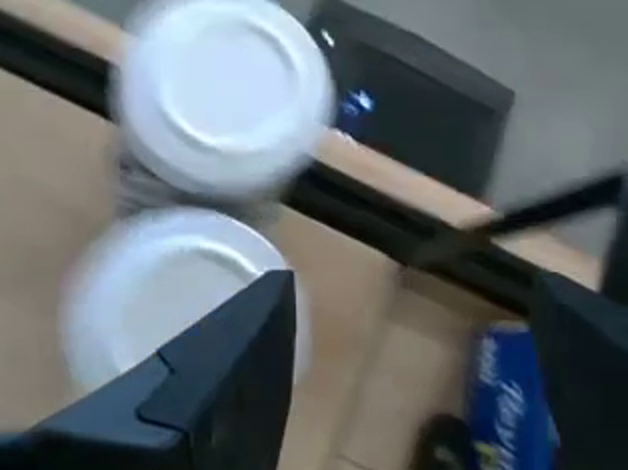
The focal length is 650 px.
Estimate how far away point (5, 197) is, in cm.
21.5
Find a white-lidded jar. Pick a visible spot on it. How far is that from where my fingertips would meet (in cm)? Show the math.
Where the fingertips would meet: pixel (417, 298), depth ≈ 10.9 cm
White-lidded jar: pixel (221, 85), depth ≈ 13.8 cm
Forward = object depth - fingertip depth = 13.8 - 10.9 = 2.9 cm
Right of the fingertips ≈ -3.9 cm
Down from the fingertips ≈ -4.0 cm
Straight-line distance = √(forward² + right² + down²) = √(2.9² + (-3.9)² + (-4.0)²) = 6.3 cm
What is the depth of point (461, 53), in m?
1.31
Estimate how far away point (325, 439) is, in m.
0.23
